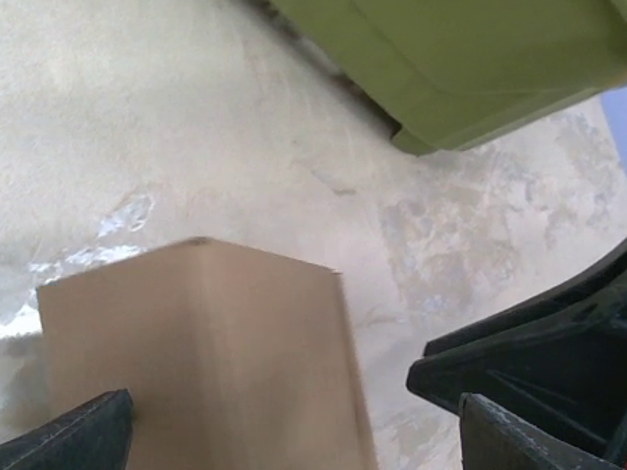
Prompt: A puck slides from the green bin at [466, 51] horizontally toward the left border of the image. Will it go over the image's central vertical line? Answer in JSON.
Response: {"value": "yes"}

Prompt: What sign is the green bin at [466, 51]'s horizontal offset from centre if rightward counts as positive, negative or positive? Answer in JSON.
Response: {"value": "positive"}

